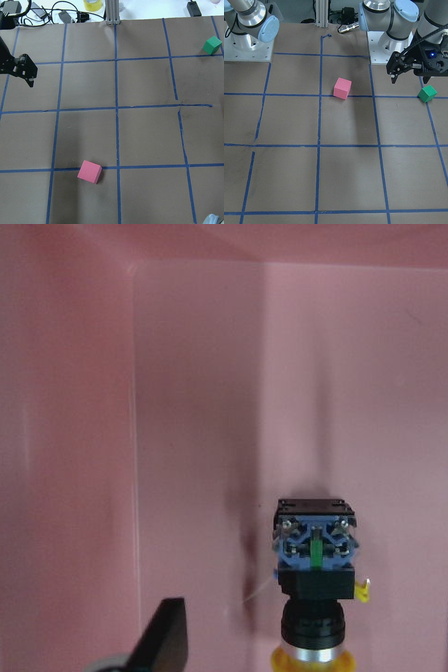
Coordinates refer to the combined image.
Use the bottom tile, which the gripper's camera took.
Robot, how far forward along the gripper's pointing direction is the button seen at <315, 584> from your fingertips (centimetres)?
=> 2.2 centimetres
